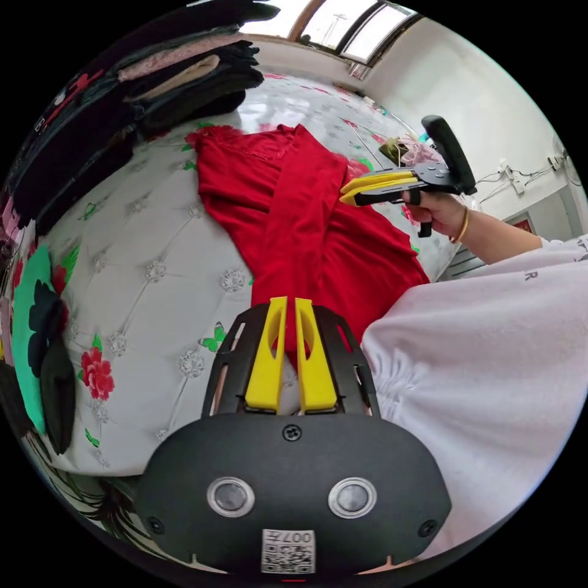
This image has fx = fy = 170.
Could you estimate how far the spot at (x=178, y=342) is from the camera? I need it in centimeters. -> 17.2 centimeters
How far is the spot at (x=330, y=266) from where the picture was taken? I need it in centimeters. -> 24.8 centimeters
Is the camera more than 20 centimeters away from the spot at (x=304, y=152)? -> yes
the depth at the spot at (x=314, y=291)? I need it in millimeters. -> 230 millimeters
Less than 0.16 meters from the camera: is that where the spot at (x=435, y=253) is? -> no
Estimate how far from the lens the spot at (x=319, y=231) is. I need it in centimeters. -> 25.2 centimeters
